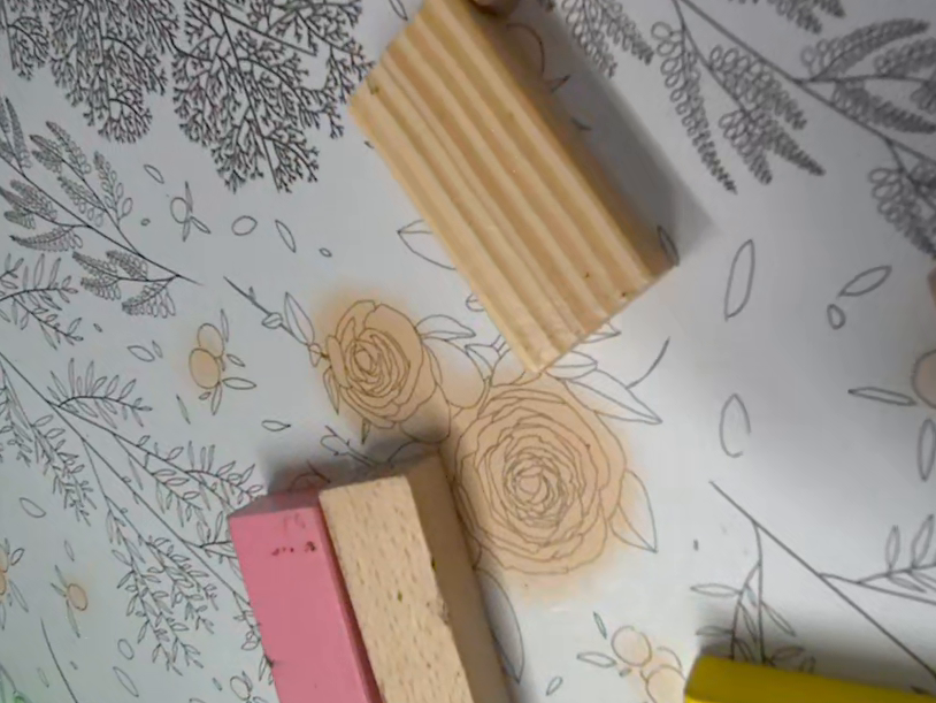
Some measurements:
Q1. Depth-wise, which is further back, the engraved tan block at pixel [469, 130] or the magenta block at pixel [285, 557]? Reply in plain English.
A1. Checking the engraved tan block at pixel [469, 130] against the magenta block at pixel [285, 557], the farther from the camera turns out to be the magenta block.

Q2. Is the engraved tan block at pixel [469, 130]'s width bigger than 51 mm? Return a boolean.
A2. false

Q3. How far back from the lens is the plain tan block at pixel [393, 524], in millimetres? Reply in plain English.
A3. From where the picture was taken, the plain tan block at pixel [393, 524] is about 164 mm away.

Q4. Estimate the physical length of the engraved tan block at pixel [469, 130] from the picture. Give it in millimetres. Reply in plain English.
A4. Physically, the engraved tan block at pixel [469, 130] is about 60 mm in length.

